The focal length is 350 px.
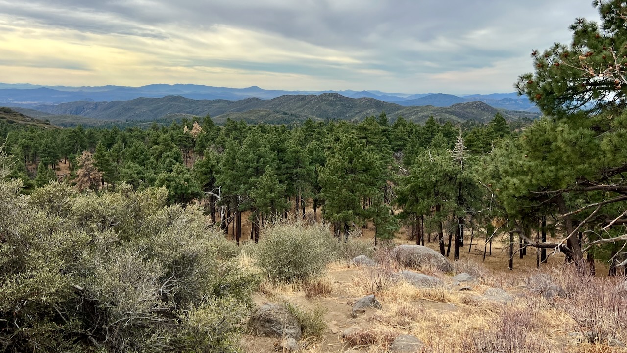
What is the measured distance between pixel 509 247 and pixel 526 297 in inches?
857

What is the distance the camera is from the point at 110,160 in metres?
44.2

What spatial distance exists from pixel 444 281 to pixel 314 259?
3.17m

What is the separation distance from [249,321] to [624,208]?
1309 centimetres

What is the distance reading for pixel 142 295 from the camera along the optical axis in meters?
3.55

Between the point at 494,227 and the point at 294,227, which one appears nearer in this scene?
the point at 294,227

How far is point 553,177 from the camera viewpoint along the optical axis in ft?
29.9

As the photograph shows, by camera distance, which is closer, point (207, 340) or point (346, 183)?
point (207, 340)

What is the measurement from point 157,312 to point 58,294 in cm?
107

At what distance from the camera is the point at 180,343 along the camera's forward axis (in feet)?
13.1

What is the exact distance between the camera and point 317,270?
837cm

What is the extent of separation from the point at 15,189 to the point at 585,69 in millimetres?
8800

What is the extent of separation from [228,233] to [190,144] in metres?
21.9

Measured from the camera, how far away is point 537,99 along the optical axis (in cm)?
889

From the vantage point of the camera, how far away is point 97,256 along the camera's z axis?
3842 mm

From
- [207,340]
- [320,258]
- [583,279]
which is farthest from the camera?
[320,258]

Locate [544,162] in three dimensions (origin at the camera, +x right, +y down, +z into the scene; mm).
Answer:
(6191, -374, 9336)

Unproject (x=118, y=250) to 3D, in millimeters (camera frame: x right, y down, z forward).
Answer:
(-2375, 897, 4238)

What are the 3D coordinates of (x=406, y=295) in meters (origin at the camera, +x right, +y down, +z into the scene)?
(1.89, 2.43, 7.09)

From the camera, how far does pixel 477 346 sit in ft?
12.0

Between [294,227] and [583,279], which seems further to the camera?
[294,227]

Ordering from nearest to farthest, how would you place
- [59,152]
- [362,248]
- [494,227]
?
[362,248], [494,227], [59,152]

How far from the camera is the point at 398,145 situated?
42.2 meters
